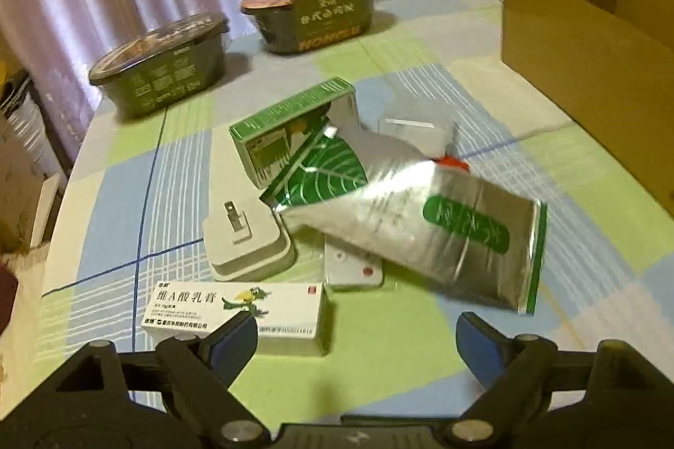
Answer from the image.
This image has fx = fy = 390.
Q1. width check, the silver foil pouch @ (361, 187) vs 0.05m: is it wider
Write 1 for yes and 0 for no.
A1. 1

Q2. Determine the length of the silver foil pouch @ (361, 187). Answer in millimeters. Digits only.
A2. 191

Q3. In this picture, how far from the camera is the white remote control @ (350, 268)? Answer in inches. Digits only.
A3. 10.3

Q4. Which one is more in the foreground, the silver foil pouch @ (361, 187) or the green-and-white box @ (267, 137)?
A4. silver foil pouch

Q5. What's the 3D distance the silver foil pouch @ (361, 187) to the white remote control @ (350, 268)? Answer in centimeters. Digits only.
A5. 5.5

